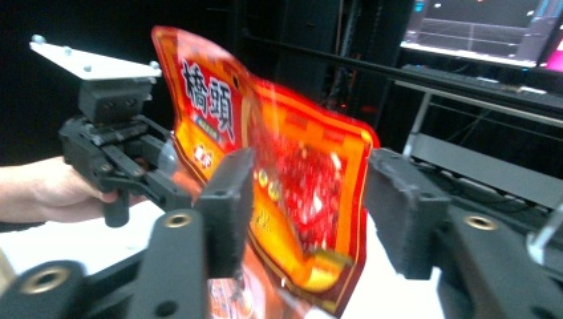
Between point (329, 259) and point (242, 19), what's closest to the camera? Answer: Point (329, 259).
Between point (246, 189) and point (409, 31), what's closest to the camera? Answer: Point (246, 189).
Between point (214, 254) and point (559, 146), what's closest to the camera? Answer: Point (214, 254).
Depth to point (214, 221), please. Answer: 73 millimetres.
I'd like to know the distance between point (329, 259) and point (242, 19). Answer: 1553 millimetres.
